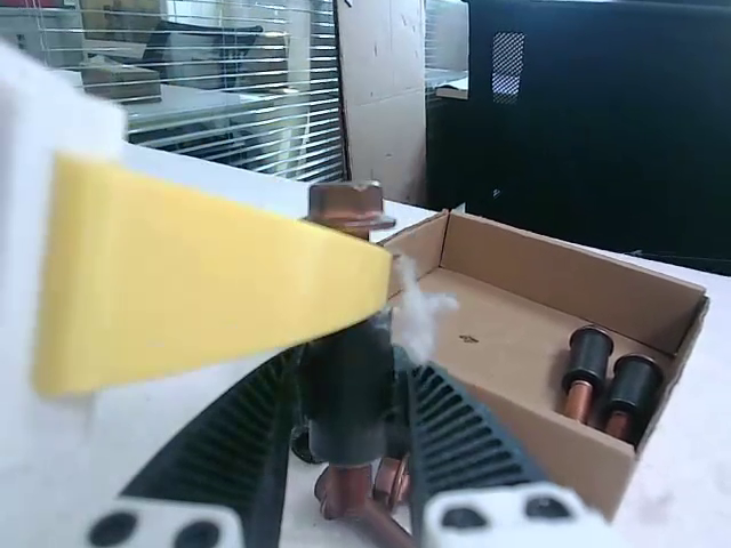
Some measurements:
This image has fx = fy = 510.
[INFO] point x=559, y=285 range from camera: 33 cm
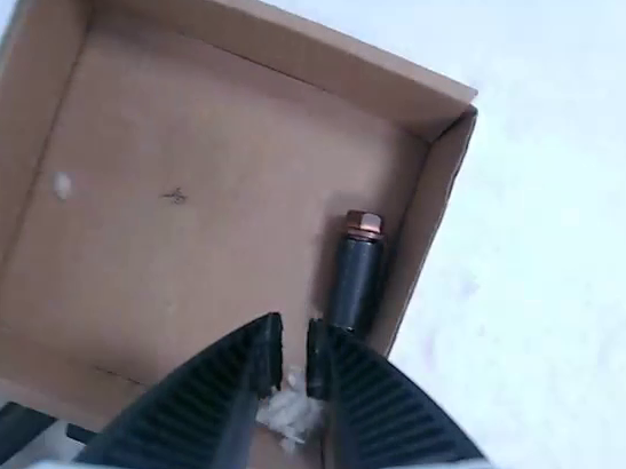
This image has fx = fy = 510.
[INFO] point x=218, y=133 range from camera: 22 cm
